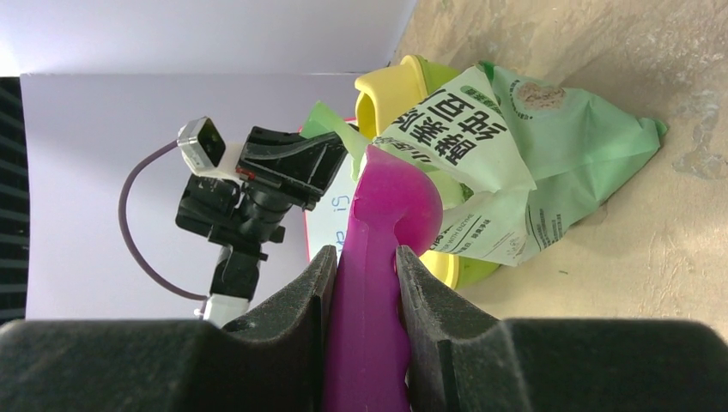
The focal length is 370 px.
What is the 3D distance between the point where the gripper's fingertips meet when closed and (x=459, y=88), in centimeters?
20.8

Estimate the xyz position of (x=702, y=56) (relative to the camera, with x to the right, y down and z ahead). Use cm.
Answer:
(21.3, -10.0, 23.7)

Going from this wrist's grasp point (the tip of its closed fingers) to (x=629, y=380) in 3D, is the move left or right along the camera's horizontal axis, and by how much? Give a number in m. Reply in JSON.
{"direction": "right", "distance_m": 0.023}

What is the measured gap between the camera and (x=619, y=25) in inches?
11.61

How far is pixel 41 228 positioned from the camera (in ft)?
2.889

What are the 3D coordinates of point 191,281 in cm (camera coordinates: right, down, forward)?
(-45.3, 17.6, 93.7)

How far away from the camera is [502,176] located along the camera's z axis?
10.54 inches

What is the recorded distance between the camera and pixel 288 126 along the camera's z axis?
1.029 m

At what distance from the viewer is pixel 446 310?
0.081 m

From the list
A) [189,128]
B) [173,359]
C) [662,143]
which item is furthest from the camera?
[189,128]

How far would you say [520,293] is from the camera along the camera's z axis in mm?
461

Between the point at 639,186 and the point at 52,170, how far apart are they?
1.164 metres

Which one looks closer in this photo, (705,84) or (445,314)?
(445,314)

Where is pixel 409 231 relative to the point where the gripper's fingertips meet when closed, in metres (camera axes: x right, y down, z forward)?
(0.019, -0.006, 0.024)

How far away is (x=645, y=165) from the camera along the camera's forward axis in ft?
0.924

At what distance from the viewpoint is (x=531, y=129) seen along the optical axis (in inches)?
11.72

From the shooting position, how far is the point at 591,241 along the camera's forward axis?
342mm

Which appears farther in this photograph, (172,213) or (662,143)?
(172,213)

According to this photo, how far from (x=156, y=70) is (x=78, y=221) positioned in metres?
0.422

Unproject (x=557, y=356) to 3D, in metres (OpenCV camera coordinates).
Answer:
(0.016, 0.012, 0.032)

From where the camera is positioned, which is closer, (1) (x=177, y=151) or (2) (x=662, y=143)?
(2) (x=662, y=143)

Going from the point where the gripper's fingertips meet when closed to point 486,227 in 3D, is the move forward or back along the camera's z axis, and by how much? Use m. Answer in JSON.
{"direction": "forward", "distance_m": 0.139}

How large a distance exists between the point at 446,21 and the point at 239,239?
476mm

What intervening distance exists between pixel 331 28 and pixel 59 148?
73.0 centimetres

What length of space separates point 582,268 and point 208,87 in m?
0.987

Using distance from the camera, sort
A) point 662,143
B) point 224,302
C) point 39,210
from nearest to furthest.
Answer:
point 662,143, point 224,302, point 39,210
